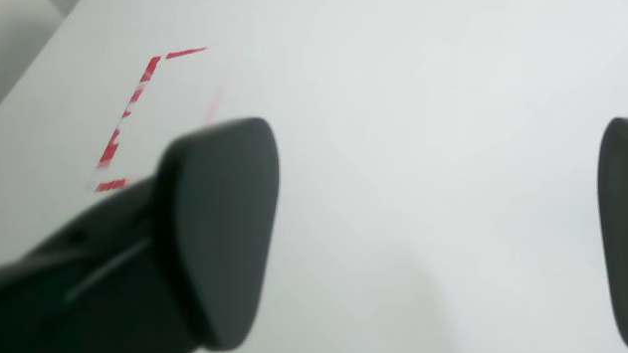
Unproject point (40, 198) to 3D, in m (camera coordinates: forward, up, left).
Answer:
(0.442, -0.016, 0.187)

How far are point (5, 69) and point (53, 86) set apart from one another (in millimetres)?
308

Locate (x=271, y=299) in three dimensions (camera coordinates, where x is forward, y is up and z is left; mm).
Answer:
(293, -64, 20)

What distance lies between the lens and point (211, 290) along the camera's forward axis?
91 millimetres

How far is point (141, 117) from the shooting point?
46.6 centimetres

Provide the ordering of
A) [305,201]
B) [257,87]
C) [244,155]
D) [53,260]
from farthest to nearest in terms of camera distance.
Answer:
[257,87] → [305,201] → [244,155] → [53,260]

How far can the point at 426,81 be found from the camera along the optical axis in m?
0.36

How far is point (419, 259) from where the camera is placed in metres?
0.27

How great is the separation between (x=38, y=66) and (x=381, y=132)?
0.40 meters

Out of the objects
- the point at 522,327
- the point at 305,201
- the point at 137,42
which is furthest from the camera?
the point at 137,42

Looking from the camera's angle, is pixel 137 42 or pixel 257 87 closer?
pixel 257 87

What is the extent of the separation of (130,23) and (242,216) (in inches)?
21.38

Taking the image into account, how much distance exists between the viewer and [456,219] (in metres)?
0.27

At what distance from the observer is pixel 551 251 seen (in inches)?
9.29

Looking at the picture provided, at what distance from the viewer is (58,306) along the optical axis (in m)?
0.07

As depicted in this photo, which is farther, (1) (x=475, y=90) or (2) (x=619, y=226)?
(1) (x=475, y=90)

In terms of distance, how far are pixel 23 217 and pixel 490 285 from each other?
336mm

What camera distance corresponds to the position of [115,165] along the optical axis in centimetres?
43.3

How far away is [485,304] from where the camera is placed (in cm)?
23.5

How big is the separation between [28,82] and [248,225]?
0.55m

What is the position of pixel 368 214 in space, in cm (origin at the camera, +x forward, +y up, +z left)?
(30.3, -2.1, -3.1)

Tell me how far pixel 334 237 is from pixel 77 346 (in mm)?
230
